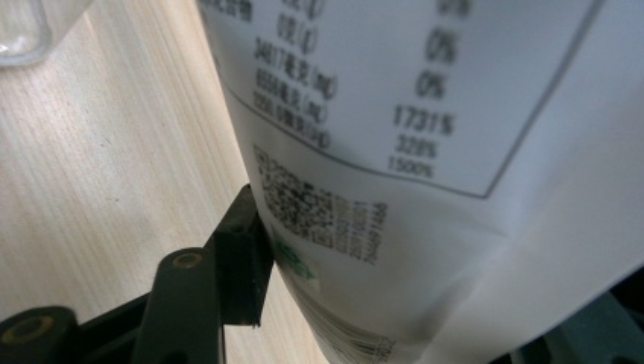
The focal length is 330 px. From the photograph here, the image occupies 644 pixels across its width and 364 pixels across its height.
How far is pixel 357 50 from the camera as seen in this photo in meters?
0.040

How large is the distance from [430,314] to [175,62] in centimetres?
18.9

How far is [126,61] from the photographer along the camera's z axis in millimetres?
165

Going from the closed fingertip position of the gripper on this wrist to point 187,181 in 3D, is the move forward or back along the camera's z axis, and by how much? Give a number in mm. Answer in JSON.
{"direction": "forward", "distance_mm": 67}

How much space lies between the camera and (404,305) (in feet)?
0.211

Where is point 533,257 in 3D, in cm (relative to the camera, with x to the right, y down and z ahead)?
(3.1, 1.1, 4.8)

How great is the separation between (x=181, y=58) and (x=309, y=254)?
0.567 feet

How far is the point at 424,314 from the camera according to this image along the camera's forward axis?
0.211 feet

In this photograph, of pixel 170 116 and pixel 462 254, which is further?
pixel 170 116

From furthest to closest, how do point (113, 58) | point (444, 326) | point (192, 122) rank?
point (192, 122) > point (113, 58) > point (444, 326)

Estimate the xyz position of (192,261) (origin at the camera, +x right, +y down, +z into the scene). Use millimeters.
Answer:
(-29, 18, 73)

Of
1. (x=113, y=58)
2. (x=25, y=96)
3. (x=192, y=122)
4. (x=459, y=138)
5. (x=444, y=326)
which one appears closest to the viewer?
(x=459, y=138)

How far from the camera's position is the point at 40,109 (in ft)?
0.431

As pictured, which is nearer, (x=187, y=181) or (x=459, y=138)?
(x=459, y=138)

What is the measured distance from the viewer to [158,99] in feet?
0.575

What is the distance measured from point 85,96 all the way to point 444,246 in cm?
16.4

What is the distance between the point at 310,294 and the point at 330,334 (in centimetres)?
1.6

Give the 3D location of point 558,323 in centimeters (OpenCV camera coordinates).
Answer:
(4.0, 2.4, 5.6)

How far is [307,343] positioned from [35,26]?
0.227m

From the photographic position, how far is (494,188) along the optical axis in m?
0.043

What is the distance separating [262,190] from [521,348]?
0.057 meters

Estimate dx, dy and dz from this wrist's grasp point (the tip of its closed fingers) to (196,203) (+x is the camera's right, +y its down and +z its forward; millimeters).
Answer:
(-77, 6, 68)

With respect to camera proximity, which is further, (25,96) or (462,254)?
(25,96)

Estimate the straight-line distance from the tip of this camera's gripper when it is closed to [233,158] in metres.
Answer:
0.118

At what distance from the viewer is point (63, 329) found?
0.189 feet

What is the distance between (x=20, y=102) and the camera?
127mm

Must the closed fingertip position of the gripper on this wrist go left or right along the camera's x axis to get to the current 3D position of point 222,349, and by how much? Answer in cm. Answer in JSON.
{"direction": "left", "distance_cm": 2.5}
